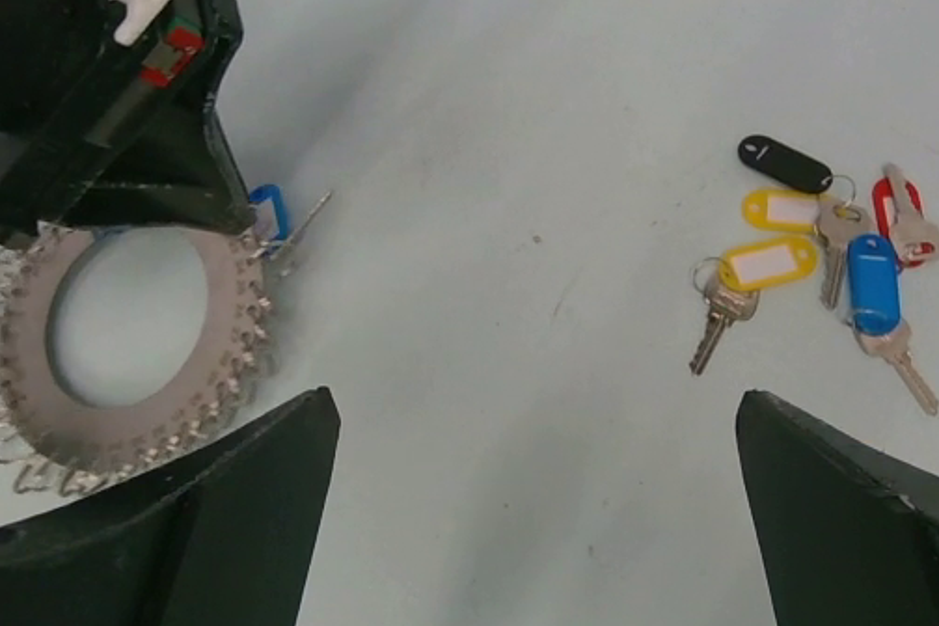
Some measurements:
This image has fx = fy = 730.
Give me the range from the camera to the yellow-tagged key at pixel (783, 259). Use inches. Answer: 13.4 in
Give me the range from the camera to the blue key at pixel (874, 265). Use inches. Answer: 13.2 in
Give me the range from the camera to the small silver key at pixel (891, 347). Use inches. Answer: 12.9 in
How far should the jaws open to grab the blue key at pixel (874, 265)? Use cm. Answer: 2.1 cm
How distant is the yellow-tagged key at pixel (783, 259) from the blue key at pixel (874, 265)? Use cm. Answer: 4.1 cm
